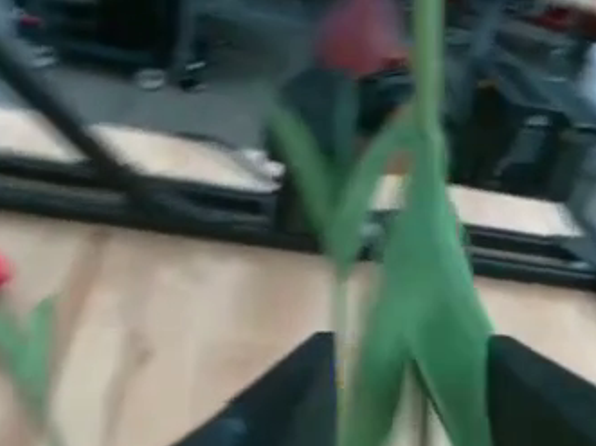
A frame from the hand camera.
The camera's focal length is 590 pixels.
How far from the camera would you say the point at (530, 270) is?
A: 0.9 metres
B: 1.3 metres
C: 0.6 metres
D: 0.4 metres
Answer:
C
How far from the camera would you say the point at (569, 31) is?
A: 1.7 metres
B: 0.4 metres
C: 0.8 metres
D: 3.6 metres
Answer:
D
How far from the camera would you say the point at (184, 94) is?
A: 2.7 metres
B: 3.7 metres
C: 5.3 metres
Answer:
A
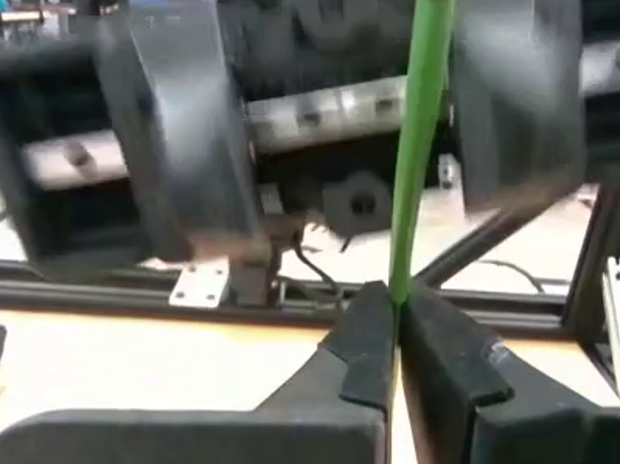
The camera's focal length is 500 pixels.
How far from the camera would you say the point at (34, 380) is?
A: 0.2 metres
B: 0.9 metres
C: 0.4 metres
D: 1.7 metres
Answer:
C
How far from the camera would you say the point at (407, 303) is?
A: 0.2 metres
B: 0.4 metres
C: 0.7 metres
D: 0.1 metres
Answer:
D
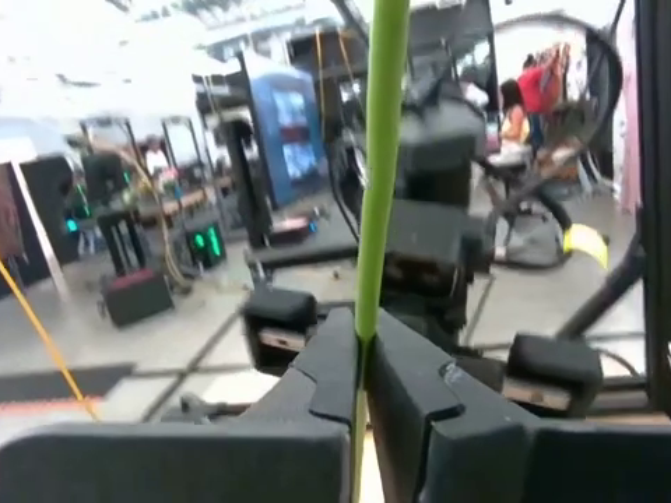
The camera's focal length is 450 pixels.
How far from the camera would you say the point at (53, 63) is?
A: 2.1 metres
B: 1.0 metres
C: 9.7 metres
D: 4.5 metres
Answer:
D
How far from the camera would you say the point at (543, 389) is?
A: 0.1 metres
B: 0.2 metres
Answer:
B
